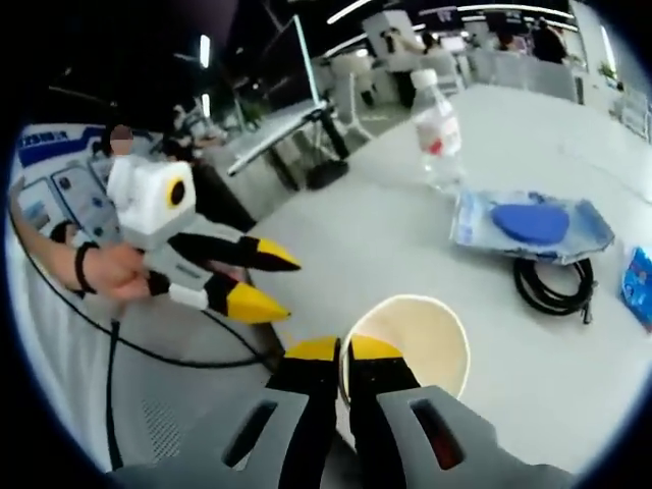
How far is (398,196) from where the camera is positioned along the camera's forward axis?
32.0cm

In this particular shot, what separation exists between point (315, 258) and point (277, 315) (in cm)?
15.4

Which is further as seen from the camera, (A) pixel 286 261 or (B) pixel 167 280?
(A) pixel 286 261

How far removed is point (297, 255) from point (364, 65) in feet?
13.423

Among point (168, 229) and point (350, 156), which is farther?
point (350, 156)

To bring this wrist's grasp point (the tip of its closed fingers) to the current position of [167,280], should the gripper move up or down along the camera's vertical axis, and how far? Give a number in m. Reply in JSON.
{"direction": "up", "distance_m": 0.023}

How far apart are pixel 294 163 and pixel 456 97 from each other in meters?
1.510

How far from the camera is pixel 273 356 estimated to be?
0.221 meters

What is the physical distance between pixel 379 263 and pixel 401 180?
17.0cm

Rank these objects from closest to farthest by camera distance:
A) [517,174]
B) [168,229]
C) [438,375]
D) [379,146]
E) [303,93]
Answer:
1. [438,375]
2. [168,229]
3. [517,174]
4. [303,93]
5. [379,146]

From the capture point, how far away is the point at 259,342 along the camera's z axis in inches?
9.31

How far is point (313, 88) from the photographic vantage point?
380 mm

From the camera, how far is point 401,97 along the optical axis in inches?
111.60

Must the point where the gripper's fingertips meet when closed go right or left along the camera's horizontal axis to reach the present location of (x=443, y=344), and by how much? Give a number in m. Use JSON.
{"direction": "right", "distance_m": 0.046}

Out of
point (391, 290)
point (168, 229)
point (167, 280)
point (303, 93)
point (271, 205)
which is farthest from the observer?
point (271, 205)

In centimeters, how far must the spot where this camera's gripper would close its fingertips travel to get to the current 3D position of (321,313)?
11.3

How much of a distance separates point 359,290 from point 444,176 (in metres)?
0.195

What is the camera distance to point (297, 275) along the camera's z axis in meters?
0.290

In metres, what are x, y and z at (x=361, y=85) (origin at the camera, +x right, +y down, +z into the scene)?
(0.443, -2.823, 3.220)

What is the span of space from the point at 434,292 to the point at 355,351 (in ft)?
0.472

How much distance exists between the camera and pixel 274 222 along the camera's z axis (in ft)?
1.379

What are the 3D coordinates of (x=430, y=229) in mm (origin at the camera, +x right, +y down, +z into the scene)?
(116, -11, 251)

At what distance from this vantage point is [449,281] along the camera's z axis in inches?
7.67

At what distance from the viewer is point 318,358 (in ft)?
0.259

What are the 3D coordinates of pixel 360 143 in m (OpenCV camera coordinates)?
(0.163, -0.673, 1.410)

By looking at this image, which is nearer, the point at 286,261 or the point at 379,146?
the point at 286,261

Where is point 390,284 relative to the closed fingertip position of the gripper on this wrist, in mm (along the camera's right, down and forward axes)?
(46, -6, 96)
